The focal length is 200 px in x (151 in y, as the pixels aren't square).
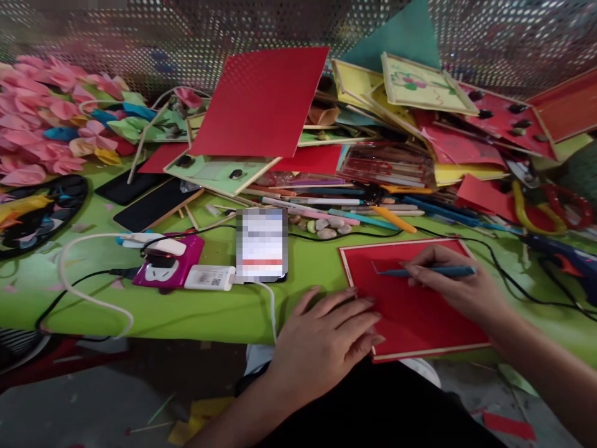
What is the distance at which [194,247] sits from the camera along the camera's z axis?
0.280 m

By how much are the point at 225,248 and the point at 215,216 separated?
0.265ft

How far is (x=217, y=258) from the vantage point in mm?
297

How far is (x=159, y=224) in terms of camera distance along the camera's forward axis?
32.3 cm

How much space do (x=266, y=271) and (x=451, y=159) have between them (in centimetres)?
34.3

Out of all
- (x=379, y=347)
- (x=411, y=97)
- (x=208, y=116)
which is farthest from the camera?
(x=208, y=116)

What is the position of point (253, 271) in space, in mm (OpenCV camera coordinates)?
(-64, 89, 276)

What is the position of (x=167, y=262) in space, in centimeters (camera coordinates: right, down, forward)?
(-16.8, 6.5, 25.2)

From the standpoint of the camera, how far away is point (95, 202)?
355 mm

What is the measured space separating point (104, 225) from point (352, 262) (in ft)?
1.361

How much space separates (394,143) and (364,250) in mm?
263

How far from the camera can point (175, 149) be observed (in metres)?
0.412

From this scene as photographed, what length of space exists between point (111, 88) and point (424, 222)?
70.9 cm

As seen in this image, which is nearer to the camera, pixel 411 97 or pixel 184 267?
pixel 184 267

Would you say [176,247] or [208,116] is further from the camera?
[208,116]

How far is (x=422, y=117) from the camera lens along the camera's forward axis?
310 millimetres

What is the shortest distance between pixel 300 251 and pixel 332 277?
2.69 inches

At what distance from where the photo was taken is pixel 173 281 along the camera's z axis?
25.0 cm

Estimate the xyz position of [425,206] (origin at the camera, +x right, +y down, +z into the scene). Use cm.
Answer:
(21.3, -4.0, 33.3)

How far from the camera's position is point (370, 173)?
1.166 ft

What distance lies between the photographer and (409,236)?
0.321m

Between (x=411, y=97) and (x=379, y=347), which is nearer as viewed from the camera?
(x=379, y=347)

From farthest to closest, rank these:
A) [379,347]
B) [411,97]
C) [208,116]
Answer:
[208,116] > [411,97] > [379,347]
